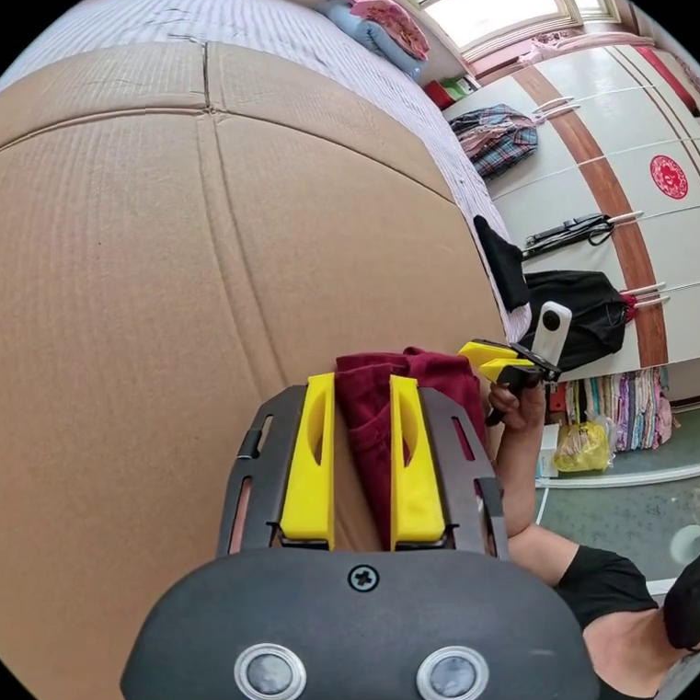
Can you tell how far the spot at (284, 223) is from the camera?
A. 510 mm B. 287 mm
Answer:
B. 287 mm
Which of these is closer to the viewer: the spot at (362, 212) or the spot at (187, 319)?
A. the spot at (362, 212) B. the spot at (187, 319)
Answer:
B. the spot at (187, 319)
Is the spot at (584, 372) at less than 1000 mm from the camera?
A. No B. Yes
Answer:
A. No
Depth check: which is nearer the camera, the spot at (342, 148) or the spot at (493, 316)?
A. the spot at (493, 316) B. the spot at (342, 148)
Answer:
B. the spot at (342, 148)
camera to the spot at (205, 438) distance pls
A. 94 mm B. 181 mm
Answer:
B. 181 mm
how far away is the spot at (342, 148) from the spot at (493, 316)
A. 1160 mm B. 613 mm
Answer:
B. 613 mm
